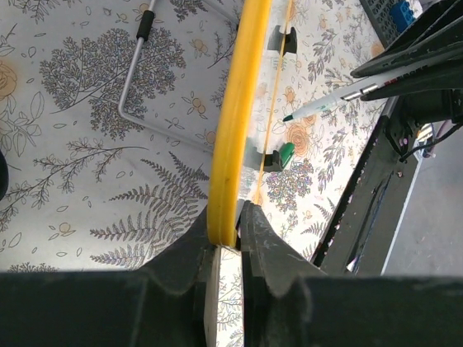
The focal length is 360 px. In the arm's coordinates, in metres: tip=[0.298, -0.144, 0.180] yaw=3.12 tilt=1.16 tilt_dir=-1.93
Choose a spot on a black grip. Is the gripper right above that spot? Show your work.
Black grip: at (148, 15)
Where the gripper would land: (106, 219)
Gap right in the picture: about 0.020 m
Gap up in the picture: about 0.181 m
Picture right, in the arm's axes = (cos(yaw), sin(yaw)) = (cos(3.12), sin(3.12)) = (-1.000, 0.022)
Picture up, in the arm's axes = (-sin(yaw), cos(yaw)) = (-0.022, -1.000)
Move = gap right * picture right + gap up * picture up = 0.020 * (-1.000, 0.022) + 0.181 * (-0.022, -1.000) = (-0.024, -0.181) m
Goal = tip + move = (0.298, -0.144) + (-0.024, -0.181) = (0.274, -0.325) m
Distance to move = sqrt((-0.024)^2 + (-0.181)^2) = 0.183 m
Lined up (within 0.02 m)? 0.183 >= 0.02, so no
